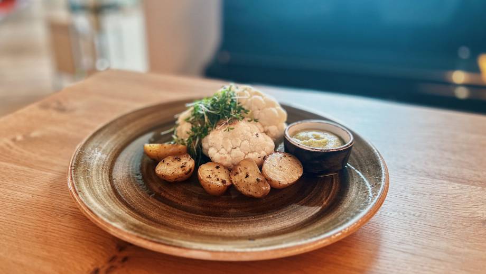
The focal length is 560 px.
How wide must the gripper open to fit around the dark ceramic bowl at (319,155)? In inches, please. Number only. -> 2.4
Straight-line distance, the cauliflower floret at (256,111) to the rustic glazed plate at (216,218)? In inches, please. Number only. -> 5.4
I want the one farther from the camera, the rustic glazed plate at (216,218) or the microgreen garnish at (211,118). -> microgreen garnish
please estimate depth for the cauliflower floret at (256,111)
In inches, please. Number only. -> 21.9
